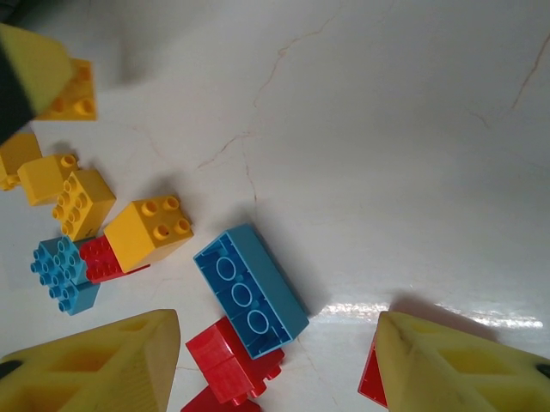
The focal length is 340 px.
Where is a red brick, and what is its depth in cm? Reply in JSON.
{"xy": [233, 364], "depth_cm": 17.4}
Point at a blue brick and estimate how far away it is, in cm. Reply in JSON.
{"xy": [250, 292], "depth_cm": 17.2}
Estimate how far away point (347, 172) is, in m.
0.159
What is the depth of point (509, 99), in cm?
12.3
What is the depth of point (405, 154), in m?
0.145
